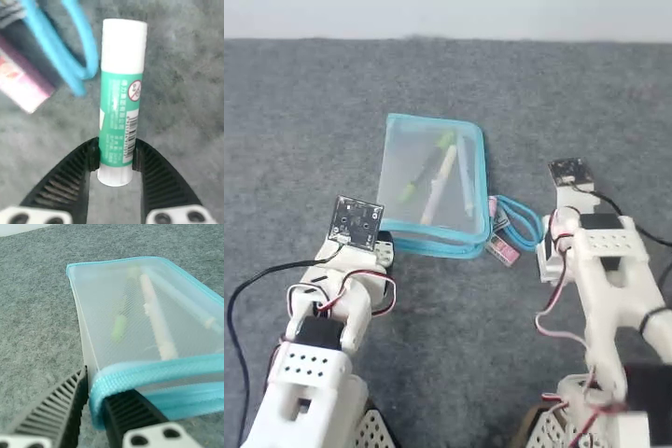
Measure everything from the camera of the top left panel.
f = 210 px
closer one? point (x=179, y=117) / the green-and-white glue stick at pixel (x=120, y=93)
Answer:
The green-and-white glue stick at pixel (x=120, y=93) sits closer.
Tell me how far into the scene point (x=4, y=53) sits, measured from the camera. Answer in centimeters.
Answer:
I'd say 11.8 centimeters.
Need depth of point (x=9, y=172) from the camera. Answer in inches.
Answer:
6.3 inches, roughly.
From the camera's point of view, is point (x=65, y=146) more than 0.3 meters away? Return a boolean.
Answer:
false
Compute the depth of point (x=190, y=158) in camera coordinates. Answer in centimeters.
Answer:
I'd estimate 14.4 centimeters.
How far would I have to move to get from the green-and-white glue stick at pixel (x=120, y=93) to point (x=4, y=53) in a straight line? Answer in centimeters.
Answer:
About 6.7 centimeters.
